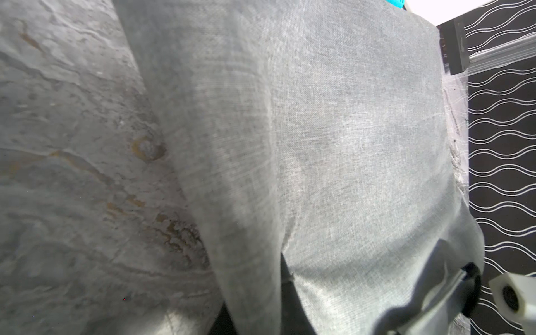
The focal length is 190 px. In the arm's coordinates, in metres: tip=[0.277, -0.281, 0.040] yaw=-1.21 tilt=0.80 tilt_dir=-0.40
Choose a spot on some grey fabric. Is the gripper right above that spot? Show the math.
Grey fabric: pixel (294, 92)
Going straight down, the gripper lands at: (238, 250)
Offset right in the picture ≈ 0.006 m
Offset up in the picture ≈ 0.082 m
Picture right, in the arm's axes = (cos(yaw), sin(yaw)) = (cos(-1.21), sin(-1.21)) = (0.353, -0.936)
Picture up, in the arm's axes = (-sin(yaw), cos(yaw)) = (0.936, 0.353)
Move = offset right × picture right + offset up × picture up = 0.006 × (0.353, -0.936) + 0.082 × (0.936, 0.353) = (0.079, 0.023) m
Goal = tip + move = (0.277, -0.281) + (0.079, 0.023) = (0.356, -0.258) m
Length of the move = √(0.079² + 0.023²) = 0.082 m
Lined up (within 0.02 m)? 0.082 ≥ 0.02, so no
